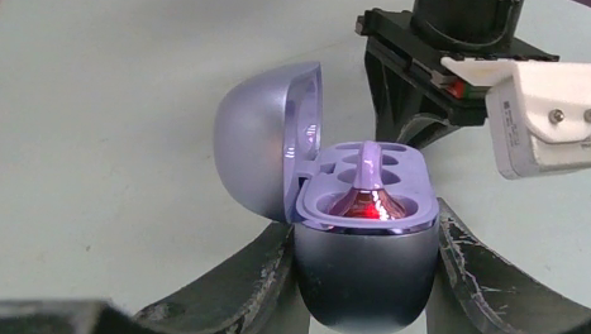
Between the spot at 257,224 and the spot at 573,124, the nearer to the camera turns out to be the spot at 573,124.
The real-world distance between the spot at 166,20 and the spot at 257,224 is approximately 26.7 centimeters.
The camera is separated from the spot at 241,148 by 10.5 centimeters.
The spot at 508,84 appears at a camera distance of 21.2 centimeters.
